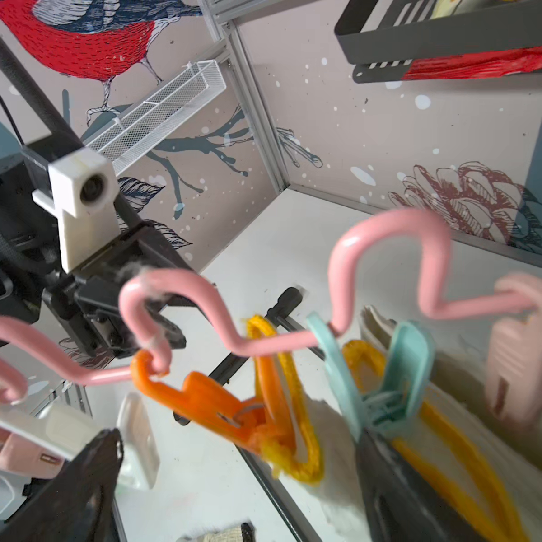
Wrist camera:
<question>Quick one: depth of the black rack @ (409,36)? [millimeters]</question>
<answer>275 millimetres.</answer>
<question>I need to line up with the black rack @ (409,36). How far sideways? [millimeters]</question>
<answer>Right by 155 millimetres.</answer>
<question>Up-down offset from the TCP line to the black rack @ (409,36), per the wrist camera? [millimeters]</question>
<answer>Up by 140 millimetres.</answer>
